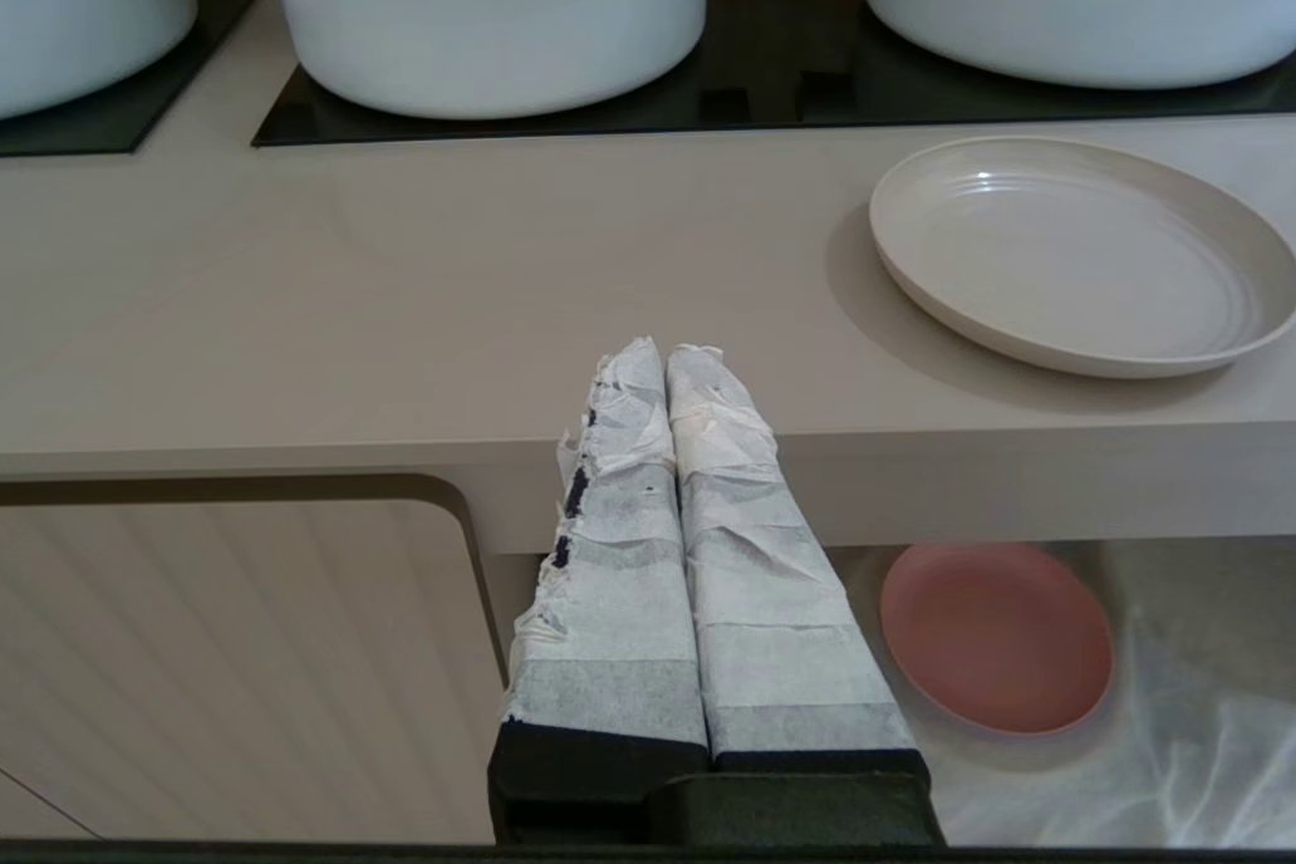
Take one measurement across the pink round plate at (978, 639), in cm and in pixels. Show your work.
True span ~ 19.7 cm
Opposite edges: (887, 639), (1112, 639)
Span in the image = 1112 - 887 = 225 px
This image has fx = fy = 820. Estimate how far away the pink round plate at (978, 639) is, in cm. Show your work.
Distance from the camera = focal length * true span / span in the image = 820 * 19.7 / 225 = 71.8 cm
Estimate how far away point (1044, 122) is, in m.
0.522
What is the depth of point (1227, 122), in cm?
51.9
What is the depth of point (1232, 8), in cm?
50.1
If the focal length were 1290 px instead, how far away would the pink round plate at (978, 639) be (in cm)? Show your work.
Distance from the camera = focal length * true span / span in the image = 1290 * 19.7 / 225 = 112.9 cm
